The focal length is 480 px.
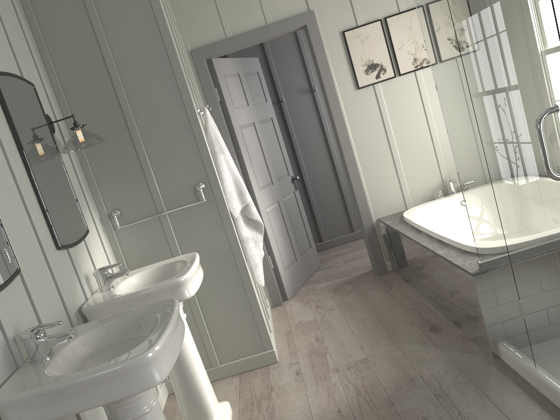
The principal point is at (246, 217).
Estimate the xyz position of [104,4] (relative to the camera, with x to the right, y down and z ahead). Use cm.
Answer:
(-81, -123, 278)

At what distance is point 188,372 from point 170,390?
755mm

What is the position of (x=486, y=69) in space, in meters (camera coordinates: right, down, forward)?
(0.87, -0.53, 1.74)

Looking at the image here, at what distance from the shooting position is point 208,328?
308 cm

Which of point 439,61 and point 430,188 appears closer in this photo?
point 439,61

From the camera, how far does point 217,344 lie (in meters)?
3.09

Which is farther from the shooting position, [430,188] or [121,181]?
[430,188]

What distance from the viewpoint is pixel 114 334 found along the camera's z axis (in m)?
1.87

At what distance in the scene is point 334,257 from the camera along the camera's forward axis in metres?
4.95

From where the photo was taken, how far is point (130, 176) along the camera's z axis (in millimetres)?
2929

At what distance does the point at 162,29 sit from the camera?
110 inches

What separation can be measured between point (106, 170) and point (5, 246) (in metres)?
1.20

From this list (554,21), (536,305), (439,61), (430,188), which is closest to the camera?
(554,21)

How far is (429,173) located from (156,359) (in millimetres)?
3159

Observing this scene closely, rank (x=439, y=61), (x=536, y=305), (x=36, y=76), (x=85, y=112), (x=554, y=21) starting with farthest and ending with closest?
(x=85, y=112), (x=36, y=76), (x=439, y=61), (x=536, y=305), (x=554, y=21)

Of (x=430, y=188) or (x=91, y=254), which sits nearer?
(x=91, y=254)

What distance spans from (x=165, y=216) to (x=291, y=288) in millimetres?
1674

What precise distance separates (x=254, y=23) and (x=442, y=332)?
8.57 ft

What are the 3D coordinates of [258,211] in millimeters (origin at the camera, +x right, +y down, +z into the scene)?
(107, -47, 4041)

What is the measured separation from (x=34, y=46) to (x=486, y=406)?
9.68 ft

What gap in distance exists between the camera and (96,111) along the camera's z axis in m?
2.87

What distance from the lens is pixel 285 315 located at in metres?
3.83

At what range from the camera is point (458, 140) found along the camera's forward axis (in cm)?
216
